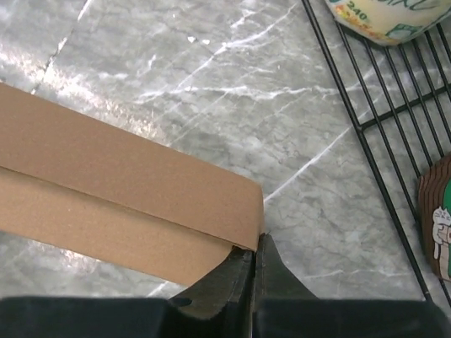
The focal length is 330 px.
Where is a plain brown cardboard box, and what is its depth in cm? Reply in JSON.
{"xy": [83, 185], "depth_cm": 12.7}
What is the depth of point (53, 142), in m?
0.131
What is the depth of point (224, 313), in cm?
6.3
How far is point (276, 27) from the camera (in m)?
0.250
